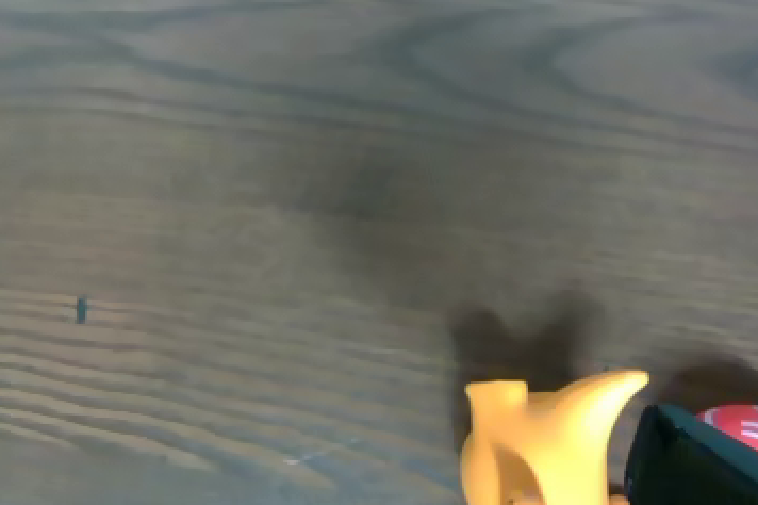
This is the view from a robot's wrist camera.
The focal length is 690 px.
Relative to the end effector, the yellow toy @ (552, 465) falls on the right.
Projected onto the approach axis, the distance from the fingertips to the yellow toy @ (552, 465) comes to 125 millimetres.
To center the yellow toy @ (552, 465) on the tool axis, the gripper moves 104 millimetres to the right and 141 millimetres down.
